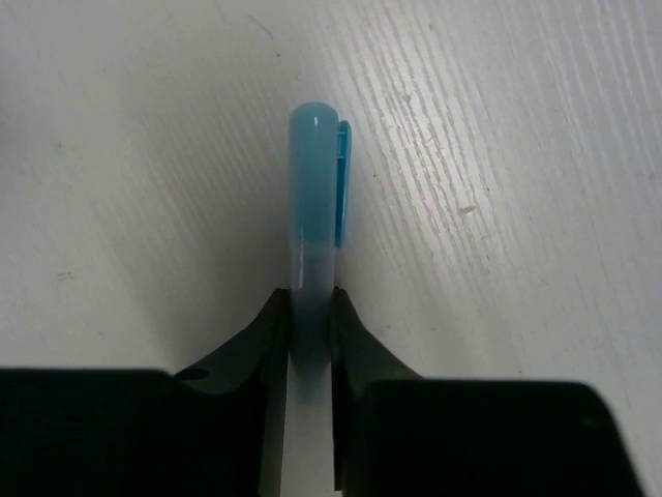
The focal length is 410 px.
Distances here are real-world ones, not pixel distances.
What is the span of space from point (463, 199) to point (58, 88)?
0.475ft

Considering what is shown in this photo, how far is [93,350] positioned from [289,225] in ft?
0.320

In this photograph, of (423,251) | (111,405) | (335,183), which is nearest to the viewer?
(111,405)

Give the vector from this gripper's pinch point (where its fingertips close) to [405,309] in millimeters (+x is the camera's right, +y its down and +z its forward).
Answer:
(34, 4, 1)

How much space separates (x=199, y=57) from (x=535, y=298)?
0.145 meters

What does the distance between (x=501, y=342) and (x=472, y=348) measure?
11mm

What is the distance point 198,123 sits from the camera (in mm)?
138

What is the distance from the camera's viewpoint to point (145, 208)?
0.145m

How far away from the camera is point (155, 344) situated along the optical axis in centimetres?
15.7

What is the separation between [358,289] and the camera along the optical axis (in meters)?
0.149

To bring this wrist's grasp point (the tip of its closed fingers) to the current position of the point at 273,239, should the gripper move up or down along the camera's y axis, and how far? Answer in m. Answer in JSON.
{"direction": "up", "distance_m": 0.022}

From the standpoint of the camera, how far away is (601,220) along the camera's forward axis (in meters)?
0.140

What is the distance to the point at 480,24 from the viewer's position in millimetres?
128

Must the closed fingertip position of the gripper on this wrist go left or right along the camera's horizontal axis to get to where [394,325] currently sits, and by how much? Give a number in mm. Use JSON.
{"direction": "right", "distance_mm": 30}

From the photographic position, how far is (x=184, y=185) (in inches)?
5.63

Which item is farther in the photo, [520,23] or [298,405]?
[298,405]

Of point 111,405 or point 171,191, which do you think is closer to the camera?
point 111,405

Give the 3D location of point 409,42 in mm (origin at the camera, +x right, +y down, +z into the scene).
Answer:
(25, -68, 130)

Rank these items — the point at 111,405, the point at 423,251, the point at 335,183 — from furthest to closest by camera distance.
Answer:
the point at 423,251 > the point at 335,183 > the point at 111,405

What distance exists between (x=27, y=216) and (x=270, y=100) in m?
0.100

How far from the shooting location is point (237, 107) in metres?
0.137

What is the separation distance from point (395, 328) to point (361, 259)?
3.0 centimetres

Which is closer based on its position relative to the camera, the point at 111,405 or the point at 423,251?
the point at 111,405

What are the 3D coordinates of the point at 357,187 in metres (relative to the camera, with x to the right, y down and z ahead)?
(0.009, -0.023, 0.141)

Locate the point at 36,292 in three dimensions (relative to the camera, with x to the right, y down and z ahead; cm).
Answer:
(-11.3, 1.5, 15.4)

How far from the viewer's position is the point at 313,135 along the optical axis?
11.9 cm

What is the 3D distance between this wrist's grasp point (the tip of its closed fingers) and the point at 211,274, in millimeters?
39
